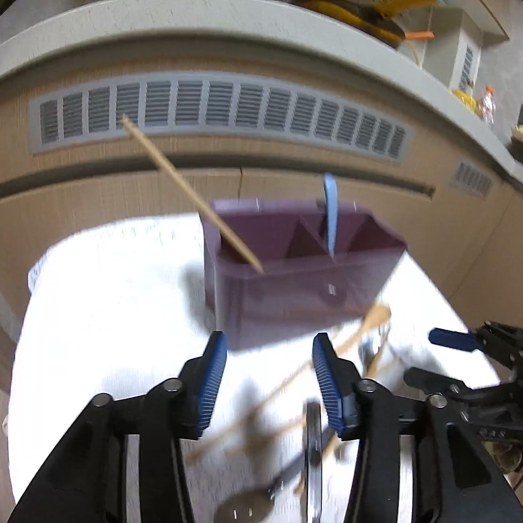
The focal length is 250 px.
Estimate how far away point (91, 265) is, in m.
0.255
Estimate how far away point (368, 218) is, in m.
0.258
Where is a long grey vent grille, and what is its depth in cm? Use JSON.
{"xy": [223, 109], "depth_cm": 25.0}
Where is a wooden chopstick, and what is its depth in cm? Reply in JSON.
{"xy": [187, 189], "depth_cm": 16.6}
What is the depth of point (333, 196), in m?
0.235
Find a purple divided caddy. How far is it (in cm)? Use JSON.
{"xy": [299, 282], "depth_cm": 17.6}
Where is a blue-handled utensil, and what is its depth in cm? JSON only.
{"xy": [330, 213], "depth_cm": 24.0}
